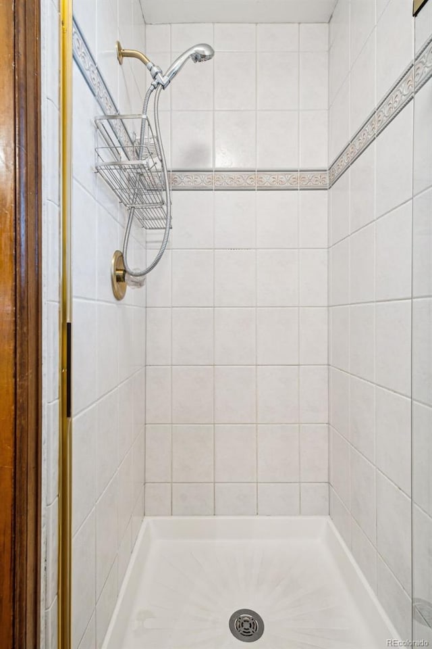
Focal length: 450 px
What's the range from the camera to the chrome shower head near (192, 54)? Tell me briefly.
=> Somewhere near 1.5 m.
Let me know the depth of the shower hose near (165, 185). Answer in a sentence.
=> I'd estimate 1.4 m.
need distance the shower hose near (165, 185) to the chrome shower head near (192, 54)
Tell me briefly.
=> ~0.4 m
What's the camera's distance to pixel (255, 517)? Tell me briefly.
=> Estimated at 1.9 m.
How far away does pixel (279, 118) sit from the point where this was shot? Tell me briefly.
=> Roughly 1.9 m.
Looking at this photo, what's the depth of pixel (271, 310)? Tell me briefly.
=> Depth: 1.9 m.
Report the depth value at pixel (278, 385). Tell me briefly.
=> 1.9 m or so.
